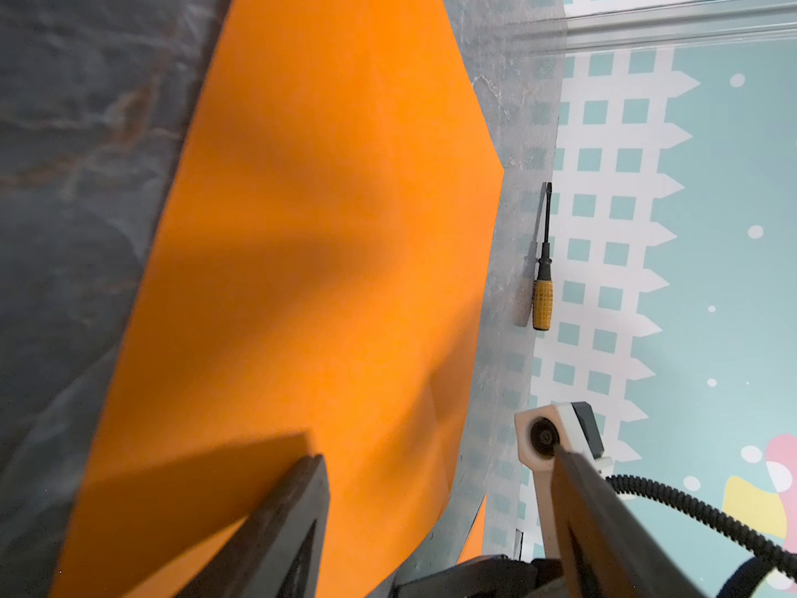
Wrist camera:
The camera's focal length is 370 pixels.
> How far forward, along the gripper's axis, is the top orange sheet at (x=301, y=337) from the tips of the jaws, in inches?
0.4 inches
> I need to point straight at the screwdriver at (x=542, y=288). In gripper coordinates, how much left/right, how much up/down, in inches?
Right 5.1 inches / down 5.0 inches
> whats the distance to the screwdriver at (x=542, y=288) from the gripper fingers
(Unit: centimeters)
36.4 centimeters
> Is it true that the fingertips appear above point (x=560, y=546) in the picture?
Yes
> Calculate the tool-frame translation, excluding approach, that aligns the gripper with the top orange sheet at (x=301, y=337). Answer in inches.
Left 1.2 inches / up 1.4 inches
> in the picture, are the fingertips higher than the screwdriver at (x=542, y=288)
No
